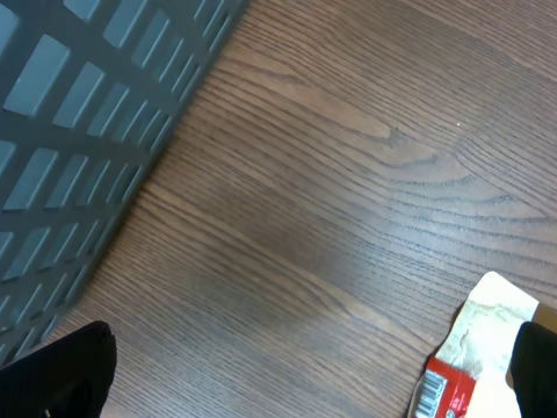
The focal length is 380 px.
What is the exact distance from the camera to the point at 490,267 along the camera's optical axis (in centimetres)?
26.6

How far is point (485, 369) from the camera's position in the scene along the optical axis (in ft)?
0.29

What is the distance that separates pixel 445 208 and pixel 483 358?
0.652 feet

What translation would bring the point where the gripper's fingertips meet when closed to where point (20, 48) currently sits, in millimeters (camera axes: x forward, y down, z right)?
(20, -80, -81)

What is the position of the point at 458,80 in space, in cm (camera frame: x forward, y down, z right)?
(27.1, -9.6, 13.5)

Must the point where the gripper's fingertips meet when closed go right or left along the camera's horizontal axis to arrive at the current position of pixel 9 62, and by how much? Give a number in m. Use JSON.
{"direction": "left", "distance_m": 0.084}

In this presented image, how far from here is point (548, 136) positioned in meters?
0.26

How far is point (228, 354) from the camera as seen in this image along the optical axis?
0.29 m

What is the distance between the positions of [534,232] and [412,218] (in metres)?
0.09

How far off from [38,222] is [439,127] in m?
0.25

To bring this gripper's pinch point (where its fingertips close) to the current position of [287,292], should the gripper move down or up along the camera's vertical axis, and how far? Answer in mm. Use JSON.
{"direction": "down", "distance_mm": 28}

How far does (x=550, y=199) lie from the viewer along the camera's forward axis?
0.26 m

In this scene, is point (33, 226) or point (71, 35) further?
point (33, 226)

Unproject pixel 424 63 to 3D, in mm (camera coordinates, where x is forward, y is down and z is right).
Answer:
(273, -109, 109)

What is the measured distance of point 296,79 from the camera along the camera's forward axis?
283 millimetres

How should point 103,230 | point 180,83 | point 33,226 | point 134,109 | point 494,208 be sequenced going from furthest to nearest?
point 494,208 → point 103,230 → point 180,83 → point 134,109 → point 33,226

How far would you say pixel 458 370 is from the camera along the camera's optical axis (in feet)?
0.83

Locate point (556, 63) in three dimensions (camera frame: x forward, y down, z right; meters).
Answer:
(0.263, -0.109, 0.208)

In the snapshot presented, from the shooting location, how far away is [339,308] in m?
0.28

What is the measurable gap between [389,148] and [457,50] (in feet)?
0.29

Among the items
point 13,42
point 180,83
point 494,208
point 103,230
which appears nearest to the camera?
point 13,42

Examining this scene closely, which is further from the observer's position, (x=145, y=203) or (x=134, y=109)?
(x=145, y=203)

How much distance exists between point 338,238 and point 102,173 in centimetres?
16.0

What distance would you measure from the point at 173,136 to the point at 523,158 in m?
0.26

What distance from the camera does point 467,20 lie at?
271 millimetres

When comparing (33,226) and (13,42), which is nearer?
(13,42)

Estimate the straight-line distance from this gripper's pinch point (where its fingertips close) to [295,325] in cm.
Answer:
19.3
